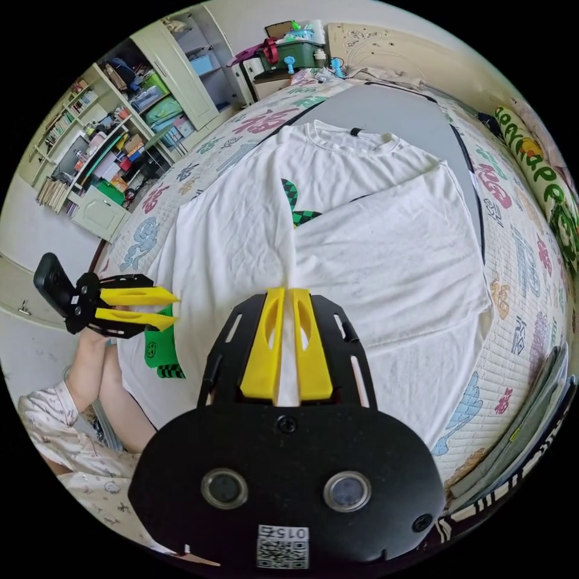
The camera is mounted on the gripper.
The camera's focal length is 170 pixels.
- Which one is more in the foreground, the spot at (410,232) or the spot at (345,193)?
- the spot at (410,232)
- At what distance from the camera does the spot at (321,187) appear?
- around 44.6 centimeters
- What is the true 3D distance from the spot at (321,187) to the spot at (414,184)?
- around 28.4 centimeters
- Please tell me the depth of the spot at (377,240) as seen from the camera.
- around 35.4 centimeters
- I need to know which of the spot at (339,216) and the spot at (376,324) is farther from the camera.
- the spot at (339,216)
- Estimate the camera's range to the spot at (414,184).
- around 35.7 centimeters
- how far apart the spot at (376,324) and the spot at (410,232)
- around 24.3 centimeters
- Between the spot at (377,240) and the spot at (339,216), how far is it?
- around 10.9 centimeters
